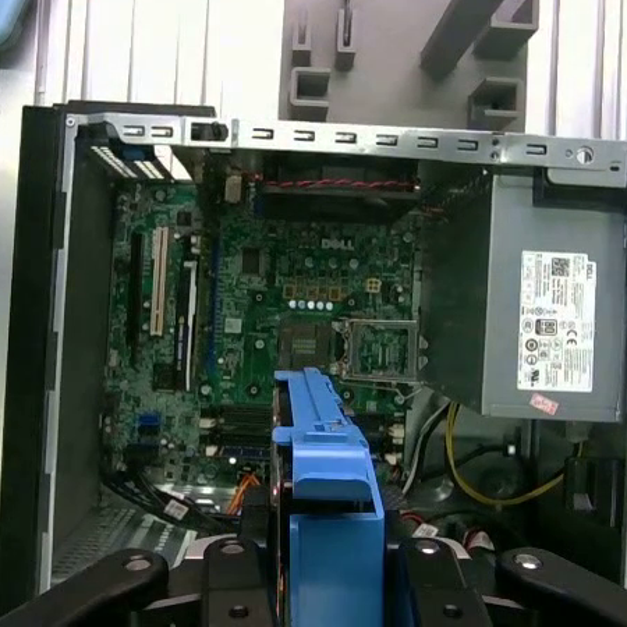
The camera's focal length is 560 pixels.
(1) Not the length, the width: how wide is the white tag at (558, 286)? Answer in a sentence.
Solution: Measured across, the white tag at (558, 286) comes to 4 cm.
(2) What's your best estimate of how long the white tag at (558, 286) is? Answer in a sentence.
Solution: Measured along its longest side, the white tag at (558, 286) is about 8 cm.
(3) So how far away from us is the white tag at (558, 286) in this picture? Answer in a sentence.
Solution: The white tag at (558, 286) lies at roughly 31 cm from the camera.
